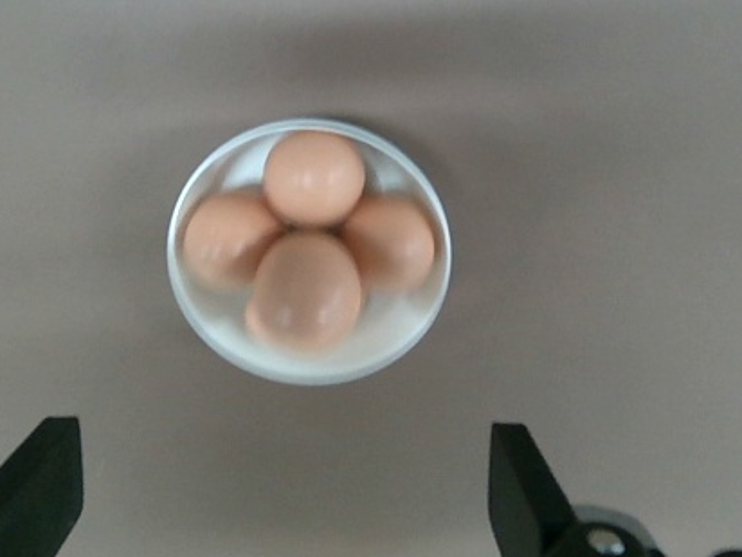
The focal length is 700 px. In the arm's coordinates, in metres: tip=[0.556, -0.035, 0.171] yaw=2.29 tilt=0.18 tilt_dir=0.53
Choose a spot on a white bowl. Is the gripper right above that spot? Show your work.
White bowl: pixel (395, 319)
Where the gripper would land: (318, 240)
Gap right in the image ≈ 0.033 m
Gap up in the image ≈ -0.045 m
Image right, in the arm's axes = (cos(yaw), sin(yaw)) = (cos(2.29), sin(2.29)) = (-0.659, 0.752)
Image up, in the arm's axes = (-sin(yaw), cos(yaw)) = (-0.752, -0.659)
Move = gap right * image right + gap up * image up = 0.033 * (-0.659, 0.752) + (-0.045) * (-0.752, -0.659) = (0.012, 0.054) m
Goal = tip + move = (0.556, -0.035) + (0.012, 0.054) = (0.568, 0.019) m
Length of the move = sqrt(0.012^2 + 0.054^2) = 0.055 m
Lined up (within 0.02 m)? 0.055 >= 0.02, so no
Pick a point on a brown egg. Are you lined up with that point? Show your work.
Brown egg: pixel (303, 307)
Where the gripper would land: (318, 240)
Gap right in the image ≈ -0.007 m
Gap up in the image ≈ -0.031 m
Image right, in the arm's axes = (cos(yaw), sin(yaw)) = (cos(2.29), sin(2.29)) = (-0.659, 0.752)
Image up, in the arm's axes = (-sin(yaw), cos(yaw)) = (-0.752, -0.659)
Move = gap right * image right + gap up * image up = -0.007 * (-0.659, 0.752) + (-0.031) * (-0.752, -0.659) = (0.028, 0.015) m
Goal = tip + move = (0.556, -0.035) + (0.028, 0.015) = (0.584, -0.020) m
Length of the move = sqrt(0.028^2 + 0.015^2) = 0.032 m
Lined up (within 0.02 m)? 0.032 >= 0.02, so no
